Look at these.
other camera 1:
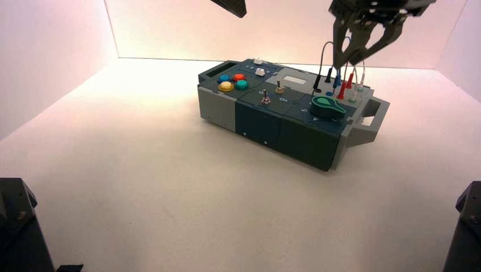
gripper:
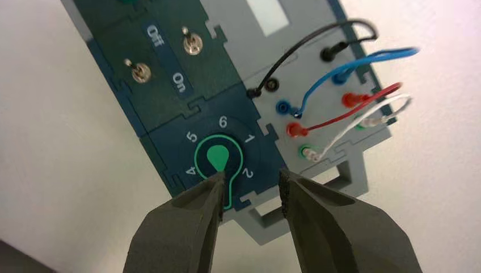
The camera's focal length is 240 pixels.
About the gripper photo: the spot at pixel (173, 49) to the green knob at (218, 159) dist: 0.108 m
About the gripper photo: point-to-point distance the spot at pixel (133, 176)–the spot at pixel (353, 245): 0.302 m
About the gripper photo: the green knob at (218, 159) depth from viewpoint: 0.204 m
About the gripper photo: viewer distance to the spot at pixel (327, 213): 0.083 m
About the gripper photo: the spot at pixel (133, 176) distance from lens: 0.316 m
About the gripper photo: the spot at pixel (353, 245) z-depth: 0.070 m
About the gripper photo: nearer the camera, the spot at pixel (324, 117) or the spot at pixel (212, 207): the spot at pixel (212, 207)
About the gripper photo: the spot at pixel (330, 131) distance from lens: 0.222 m
